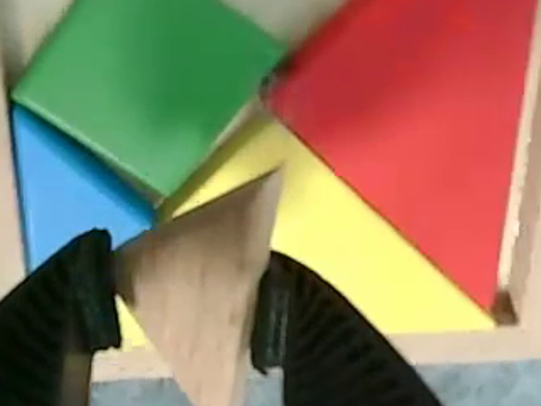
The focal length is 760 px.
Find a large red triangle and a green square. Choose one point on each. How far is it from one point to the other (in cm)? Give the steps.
Large red triangle: at (399, 92), depth ≈ 14.1 cm
Green square: at (149, 66), depth ≈ 13.5 cm
Gap across the image ≈ 4.6 cm
Depth gap = 14.1 - 13.5 = 0.6 cm
Distance = √(gap across the image² + depth gap²) = √(4.6² + 0.6²) = 4.6 cm
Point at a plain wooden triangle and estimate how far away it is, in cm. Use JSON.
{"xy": [190, 274], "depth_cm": 11.2}
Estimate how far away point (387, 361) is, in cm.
9.6
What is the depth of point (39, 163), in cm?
14.1
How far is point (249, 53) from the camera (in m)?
0.136
